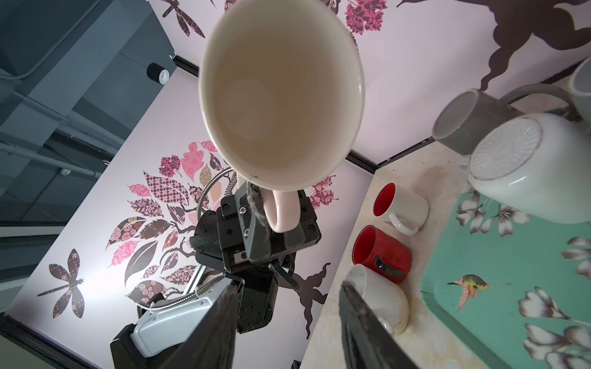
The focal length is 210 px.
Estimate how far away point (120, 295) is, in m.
0.717
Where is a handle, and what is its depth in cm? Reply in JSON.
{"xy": [509, 97], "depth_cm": 26.1}
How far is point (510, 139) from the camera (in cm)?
22.9
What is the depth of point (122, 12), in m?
1.852
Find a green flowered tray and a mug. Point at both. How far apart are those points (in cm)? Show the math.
Green flowered tray: pixel (514, 262), depth ≈ 25.4 cm
Mug: pixel (401, 208), depth ≈ 42.6 cm
Offset across the image ≈ 5.9 cm
Depth offset = 42.6 - 25.4 = 17.2 cm
Straight-line distance = sqrt(offset across the image^2 + depth offset^2) = sqrt(5.9^2 + 17.2^2) = 18.2 cm
